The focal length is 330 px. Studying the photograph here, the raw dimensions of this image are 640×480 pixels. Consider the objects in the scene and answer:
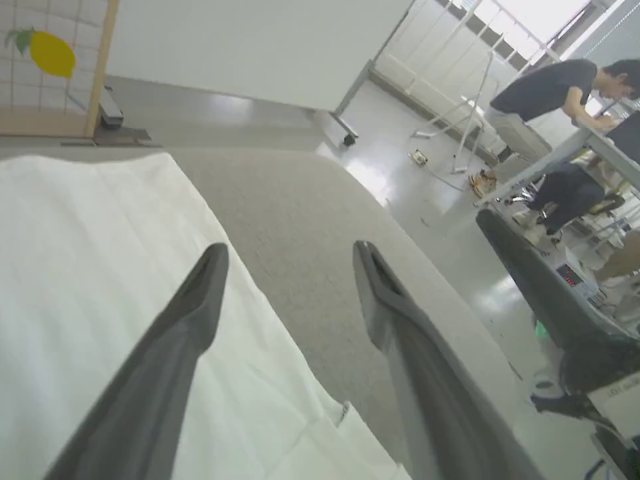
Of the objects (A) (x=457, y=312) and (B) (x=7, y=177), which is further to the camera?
(A) (x=457, y=312)

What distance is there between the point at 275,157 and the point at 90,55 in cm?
53.0

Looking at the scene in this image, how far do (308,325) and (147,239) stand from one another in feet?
0.492

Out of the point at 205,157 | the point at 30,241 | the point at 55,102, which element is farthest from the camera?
the point at 55,102

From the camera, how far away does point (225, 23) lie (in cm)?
91.9

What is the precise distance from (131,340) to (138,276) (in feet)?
0.152

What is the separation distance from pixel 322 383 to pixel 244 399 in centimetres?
7.1

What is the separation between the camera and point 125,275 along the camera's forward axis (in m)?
0.206

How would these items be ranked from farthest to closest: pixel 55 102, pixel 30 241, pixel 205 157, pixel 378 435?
pixel 55 102 → pixel 205 157 → pixel 378 435 → pixel 30 241

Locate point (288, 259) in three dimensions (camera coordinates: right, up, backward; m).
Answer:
(-0.032, -0.019, -0.320)

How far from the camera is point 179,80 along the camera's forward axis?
98.2cm

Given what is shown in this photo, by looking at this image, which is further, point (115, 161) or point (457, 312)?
point (457, 312)

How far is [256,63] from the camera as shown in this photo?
109.8 cm

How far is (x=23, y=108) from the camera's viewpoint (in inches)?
24.07

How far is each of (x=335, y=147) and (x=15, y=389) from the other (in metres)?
1.429

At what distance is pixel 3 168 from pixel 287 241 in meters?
0.237

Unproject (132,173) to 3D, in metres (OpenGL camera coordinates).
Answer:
(-0.163, 0.058, -0.266)

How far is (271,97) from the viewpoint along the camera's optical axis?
4.161 ft

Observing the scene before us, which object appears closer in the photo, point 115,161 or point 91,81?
point 115,161

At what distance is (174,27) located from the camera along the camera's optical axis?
84.6cm

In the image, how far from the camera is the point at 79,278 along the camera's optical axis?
18.7 cm

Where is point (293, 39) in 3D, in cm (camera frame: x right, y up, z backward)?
(-9.1, 69.6, -110.0)

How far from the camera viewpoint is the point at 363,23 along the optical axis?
1.217 meters
